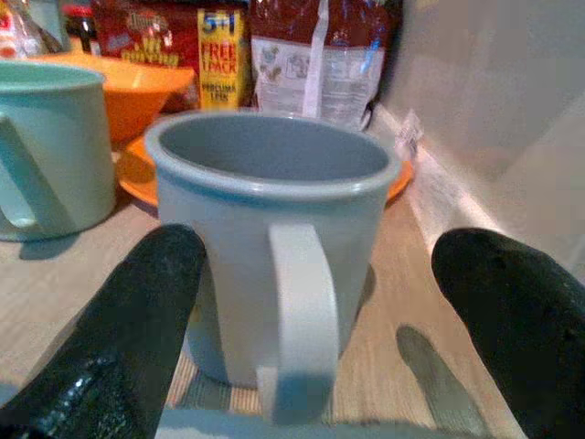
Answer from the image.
The spot at (293, 220) appears at a camera distance of 4 inches.
The estimated depth of the spot at (83, 107) from the camera is 7 inches.
Along the camera's viewing axis, the spot at (471, 125) is 8 inches out.
The spot at (179, 48) sits 16 inches from the camera.
Between the spot at (102, 311) and the spot at (87, 188), the nearer to the camera turns out to be the spot at (102, 311).
